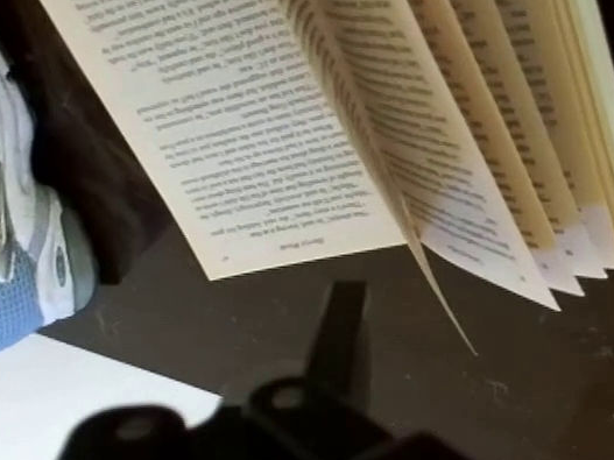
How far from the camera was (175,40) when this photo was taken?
0.349 m

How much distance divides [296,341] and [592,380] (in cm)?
19.0

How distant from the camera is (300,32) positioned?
29.2cm

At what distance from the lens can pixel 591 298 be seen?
356 millimetres

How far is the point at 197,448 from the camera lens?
4.57 inches

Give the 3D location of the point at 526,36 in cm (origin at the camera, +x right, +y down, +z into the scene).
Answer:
(6.7, -5.9, 25.4)

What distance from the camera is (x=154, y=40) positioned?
1.156 ft

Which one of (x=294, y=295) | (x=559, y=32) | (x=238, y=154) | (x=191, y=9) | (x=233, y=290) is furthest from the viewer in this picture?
(x=233, y=290)

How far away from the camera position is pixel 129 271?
0.592 m

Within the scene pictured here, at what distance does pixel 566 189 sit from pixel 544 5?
0.061 meters

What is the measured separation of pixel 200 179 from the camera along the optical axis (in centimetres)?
38.6

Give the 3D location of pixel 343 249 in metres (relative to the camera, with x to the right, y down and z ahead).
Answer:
(0.017, 0.009, 0.381)

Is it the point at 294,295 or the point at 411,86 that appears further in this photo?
the point at 294,295

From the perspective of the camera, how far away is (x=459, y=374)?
1.434 ft

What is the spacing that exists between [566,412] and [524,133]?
191 mm

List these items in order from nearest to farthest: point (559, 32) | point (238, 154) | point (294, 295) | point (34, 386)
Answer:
point (559, 32) → point (238, 154) → point (294, 295) → point (34, 386)

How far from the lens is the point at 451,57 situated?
10.17 inches

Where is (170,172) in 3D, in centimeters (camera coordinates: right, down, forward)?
(-5.8, -2.5, 38.9)

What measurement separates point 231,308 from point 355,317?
39.9 centimetres

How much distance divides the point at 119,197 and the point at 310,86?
0.781 ft

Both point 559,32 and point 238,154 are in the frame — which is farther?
point 238,154

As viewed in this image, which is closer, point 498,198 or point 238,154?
point 498,198

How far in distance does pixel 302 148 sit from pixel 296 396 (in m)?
0.250
